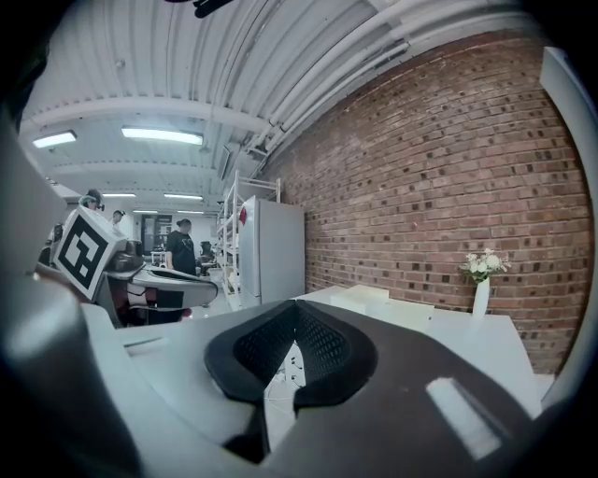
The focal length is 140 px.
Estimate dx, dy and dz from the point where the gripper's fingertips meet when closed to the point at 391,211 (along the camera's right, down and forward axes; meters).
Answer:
(0.615, -0.202, 0.718)

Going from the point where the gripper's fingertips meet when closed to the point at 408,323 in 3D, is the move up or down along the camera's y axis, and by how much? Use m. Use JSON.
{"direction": "down", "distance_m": 0.365}

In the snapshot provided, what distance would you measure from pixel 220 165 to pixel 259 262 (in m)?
2.410

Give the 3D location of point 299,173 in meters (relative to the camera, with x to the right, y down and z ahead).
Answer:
(0.012, -0.751, 1.655)

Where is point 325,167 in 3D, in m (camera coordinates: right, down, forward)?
(0.268, -0.657, 1.302)

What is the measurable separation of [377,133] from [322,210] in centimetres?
81.4

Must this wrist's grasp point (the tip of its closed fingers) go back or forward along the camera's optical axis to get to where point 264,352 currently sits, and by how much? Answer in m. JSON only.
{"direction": "back", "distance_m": 0.039}

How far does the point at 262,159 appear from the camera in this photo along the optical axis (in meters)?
2.222

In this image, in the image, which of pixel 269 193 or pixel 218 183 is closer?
pixel 269 193

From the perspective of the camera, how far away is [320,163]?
4.480 feet

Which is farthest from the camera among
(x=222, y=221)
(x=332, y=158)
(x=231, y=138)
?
(x=222, y=221)

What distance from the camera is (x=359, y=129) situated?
0.978 m

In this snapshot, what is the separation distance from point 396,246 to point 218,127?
2.738m

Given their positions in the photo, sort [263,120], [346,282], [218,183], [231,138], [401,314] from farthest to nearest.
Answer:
[218,183], [231,138], [263,120], [346,282], [401,314]

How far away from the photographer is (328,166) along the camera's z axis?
50.14 inches

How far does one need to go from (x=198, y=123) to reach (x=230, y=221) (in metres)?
1.649

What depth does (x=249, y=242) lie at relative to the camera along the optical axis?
3.965ft

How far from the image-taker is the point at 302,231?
56.56 inches

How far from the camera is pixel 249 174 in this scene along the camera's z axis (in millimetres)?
2741

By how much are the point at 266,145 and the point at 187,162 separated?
85.00 inches

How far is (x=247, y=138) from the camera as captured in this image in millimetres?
2078

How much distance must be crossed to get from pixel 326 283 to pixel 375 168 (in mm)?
1060

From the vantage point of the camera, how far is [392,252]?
0.812m

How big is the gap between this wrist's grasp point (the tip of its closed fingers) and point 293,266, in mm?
1270

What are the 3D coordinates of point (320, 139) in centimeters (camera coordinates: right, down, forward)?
(23.5, -103.2, 136.1)

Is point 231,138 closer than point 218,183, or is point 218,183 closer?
point 231,138

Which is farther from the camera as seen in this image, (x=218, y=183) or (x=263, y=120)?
(x=218, y=183)
